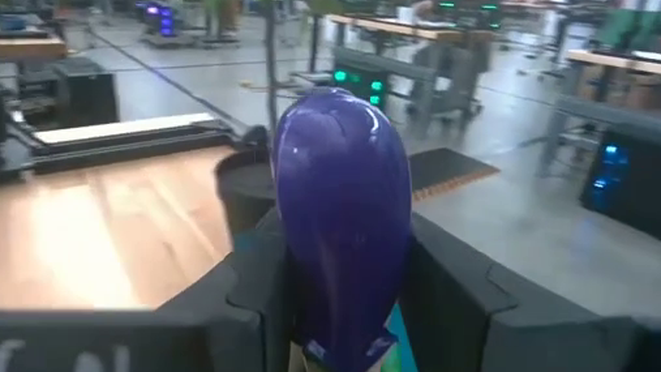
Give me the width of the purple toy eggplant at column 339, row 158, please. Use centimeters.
2.4 centimeters

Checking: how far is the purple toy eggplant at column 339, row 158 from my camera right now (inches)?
3.0 inches

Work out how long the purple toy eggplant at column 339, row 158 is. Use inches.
2.2 inches

